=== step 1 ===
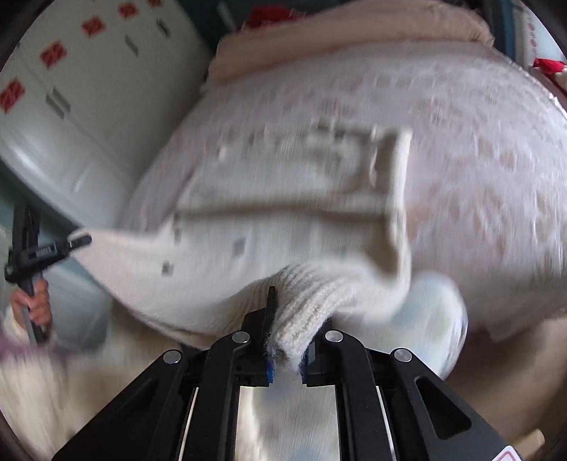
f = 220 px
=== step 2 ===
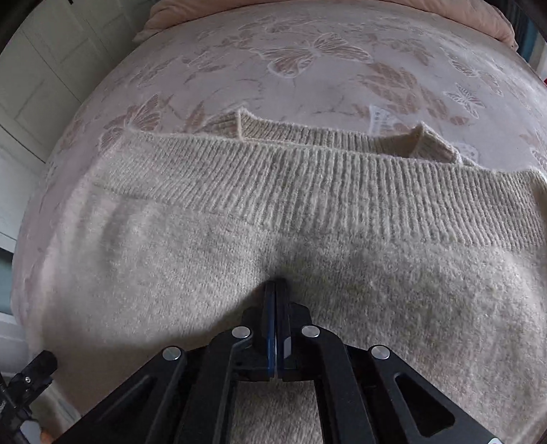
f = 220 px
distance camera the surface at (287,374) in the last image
0.061 metres.
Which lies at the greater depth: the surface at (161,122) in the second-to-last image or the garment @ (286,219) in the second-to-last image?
The surface at (161,122) in the second-to-last image.
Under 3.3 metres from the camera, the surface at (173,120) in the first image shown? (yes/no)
Yes.
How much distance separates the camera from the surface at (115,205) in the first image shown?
1.091 metres.
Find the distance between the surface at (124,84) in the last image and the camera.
0.250 metres.
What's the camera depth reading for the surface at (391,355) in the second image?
0.058 metres.
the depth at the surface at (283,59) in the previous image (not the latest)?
0.867 metres.
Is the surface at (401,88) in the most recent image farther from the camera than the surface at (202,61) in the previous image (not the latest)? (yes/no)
No.
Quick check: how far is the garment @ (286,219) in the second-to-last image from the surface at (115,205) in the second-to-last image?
1.335 metres.
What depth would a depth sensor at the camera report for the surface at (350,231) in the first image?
0.217 metres.
